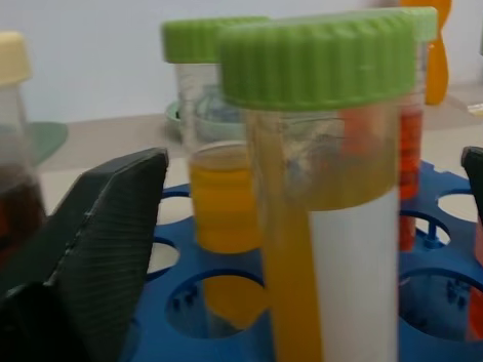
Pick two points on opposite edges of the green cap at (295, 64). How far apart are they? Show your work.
Physical size: about 3.0 cm
Edge pixels: (221, 71), (415, 54)
Apparent size = sqrt((415 - 221)^2 + (71 - 54)^2) = 195 px
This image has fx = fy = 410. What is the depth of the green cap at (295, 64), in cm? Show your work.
Depth = focal length * physical size / apparent size = 410 * 3.0 / 195 = 6.3 cm
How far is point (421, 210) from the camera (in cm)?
16.1
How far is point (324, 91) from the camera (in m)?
0.061
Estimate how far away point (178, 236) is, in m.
0.153
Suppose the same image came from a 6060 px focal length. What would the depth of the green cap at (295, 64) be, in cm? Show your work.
Depth = focal length * physical size / apparent size = 6060 * 3.0 / 195 = 93.2 cm
